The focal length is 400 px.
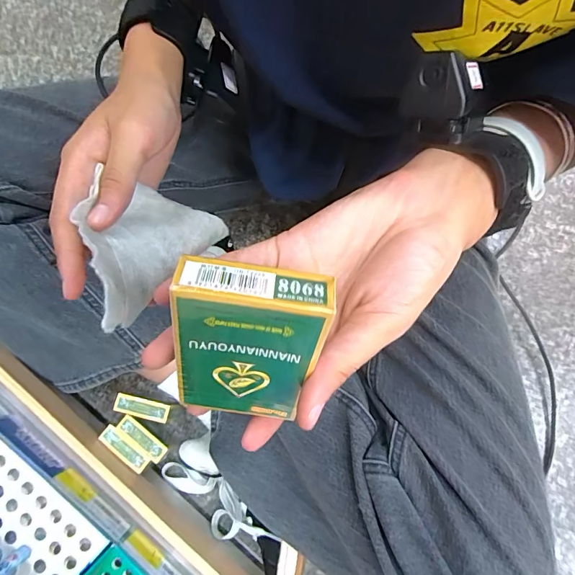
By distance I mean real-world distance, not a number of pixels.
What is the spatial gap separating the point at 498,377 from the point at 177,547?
32.9cm

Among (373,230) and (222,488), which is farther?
(222,488)

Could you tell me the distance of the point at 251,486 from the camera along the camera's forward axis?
0.39 meters

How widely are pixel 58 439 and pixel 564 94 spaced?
0.48 m

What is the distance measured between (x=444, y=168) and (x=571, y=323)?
45.0cm

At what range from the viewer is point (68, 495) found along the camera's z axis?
352mm

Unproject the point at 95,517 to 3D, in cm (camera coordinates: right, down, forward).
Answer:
(-16.5, 19.8, 34.8)

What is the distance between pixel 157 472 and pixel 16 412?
0.577 feet

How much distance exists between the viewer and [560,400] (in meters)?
0.51

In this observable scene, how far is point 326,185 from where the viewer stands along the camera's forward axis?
0.37 m

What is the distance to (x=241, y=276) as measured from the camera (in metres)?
0.15

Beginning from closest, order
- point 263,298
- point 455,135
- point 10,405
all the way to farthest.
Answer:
1. point 263,298
2. point 455,135
3. point 10,405

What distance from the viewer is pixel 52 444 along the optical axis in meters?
0.39

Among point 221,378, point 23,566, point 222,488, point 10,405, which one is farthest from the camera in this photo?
point 222,488

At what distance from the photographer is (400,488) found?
0.30 metres

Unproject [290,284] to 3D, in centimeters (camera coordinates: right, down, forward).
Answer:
(0.1, -0.1, 15.0)

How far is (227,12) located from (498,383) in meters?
0.34

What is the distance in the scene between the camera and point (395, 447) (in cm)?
31.4

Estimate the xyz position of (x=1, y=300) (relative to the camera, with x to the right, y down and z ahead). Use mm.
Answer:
(-267, 12, 377)

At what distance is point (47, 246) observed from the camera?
0.37m

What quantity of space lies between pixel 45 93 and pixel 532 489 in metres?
0.53
